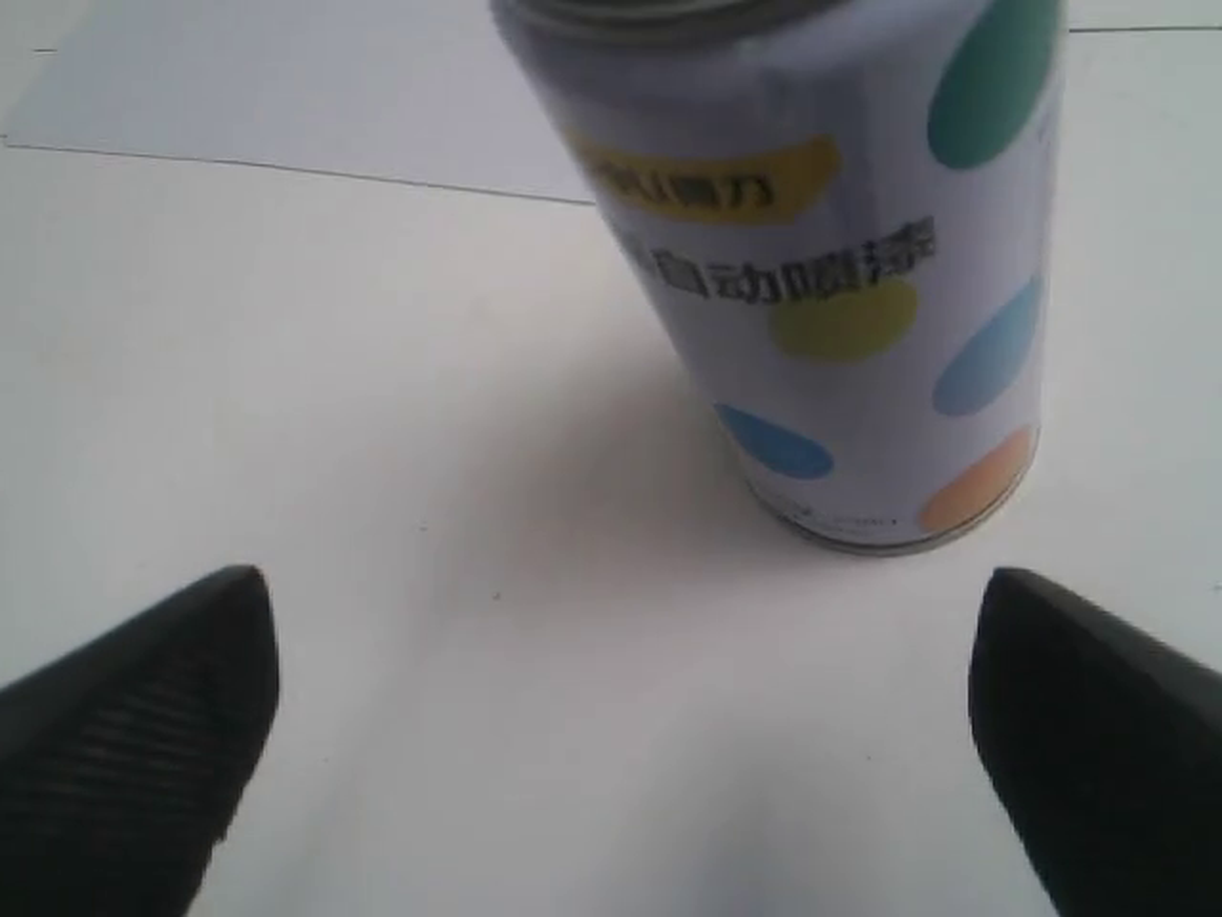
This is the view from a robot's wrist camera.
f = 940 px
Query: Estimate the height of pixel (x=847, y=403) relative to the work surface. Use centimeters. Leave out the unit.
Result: 6.3
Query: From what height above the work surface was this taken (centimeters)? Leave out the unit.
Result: 18.5
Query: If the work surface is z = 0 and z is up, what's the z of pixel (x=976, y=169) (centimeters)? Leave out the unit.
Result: 10.0
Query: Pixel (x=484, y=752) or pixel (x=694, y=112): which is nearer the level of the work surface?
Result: pixel (x=484, y=752)
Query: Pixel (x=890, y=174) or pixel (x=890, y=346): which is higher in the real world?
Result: pixel (x=890, y=174)
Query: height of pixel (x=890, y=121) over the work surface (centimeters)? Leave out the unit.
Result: 11.4
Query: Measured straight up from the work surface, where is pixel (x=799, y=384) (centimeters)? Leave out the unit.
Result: 7.0
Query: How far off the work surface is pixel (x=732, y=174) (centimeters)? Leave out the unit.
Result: 11.4
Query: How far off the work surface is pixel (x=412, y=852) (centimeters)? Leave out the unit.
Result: 0.0
